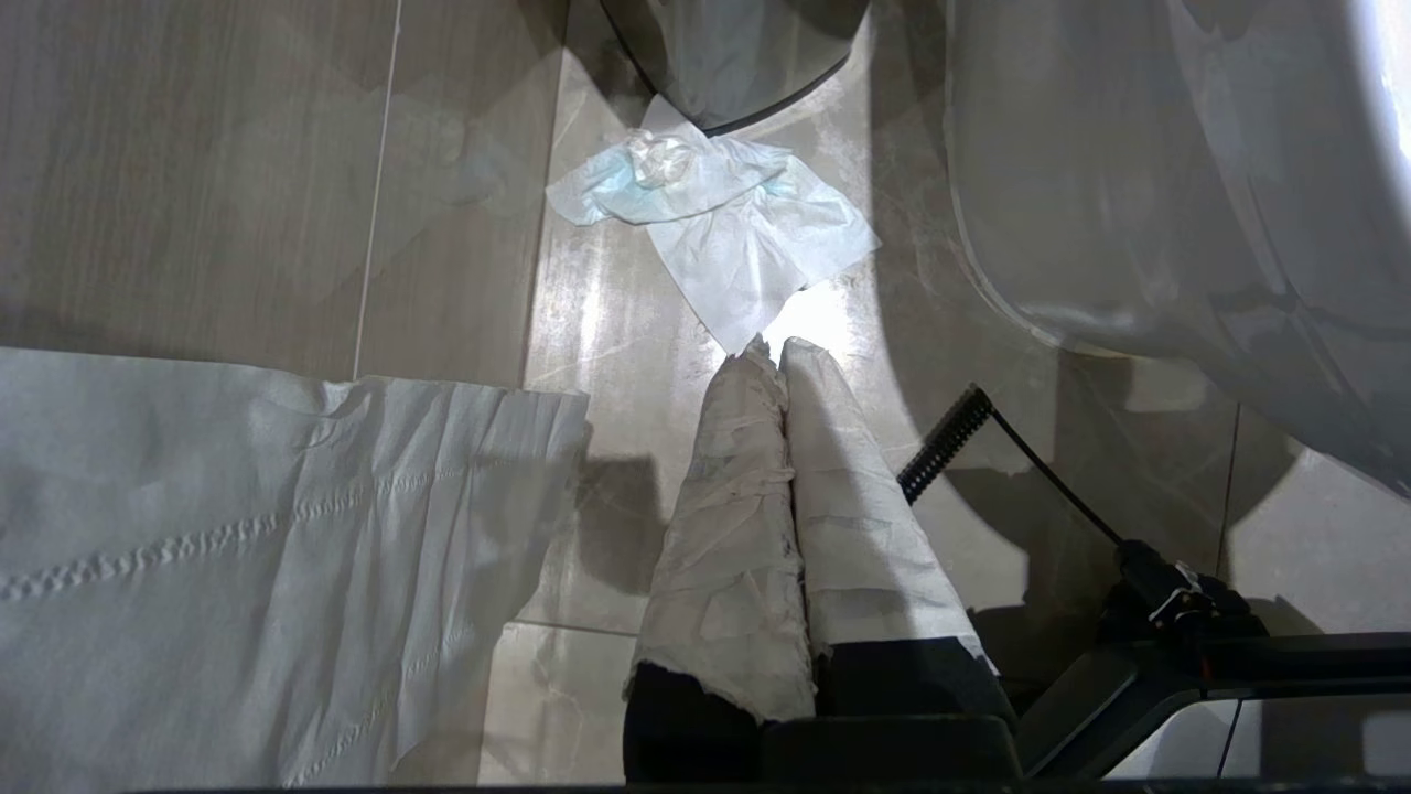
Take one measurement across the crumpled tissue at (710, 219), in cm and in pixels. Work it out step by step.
Real size ≈ 13.9 cm
Endpoints: (668, 272), (771, 145)
Size in pixels = √((771 - 668)² + (272 - 145)²) = 164 px
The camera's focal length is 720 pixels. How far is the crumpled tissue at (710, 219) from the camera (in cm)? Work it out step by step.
Distance from the camera = focal length · real size / size in pixels = 720 · 13.9 / 164 = 61.0 cm
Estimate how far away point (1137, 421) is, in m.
0.61
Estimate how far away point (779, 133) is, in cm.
61.7
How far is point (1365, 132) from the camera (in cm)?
19.2
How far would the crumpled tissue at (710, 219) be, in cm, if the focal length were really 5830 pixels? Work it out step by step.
Distance from the camera = focal length · real size / size in pixels = 5830 · 13.9 / 164 = 494.1 cm
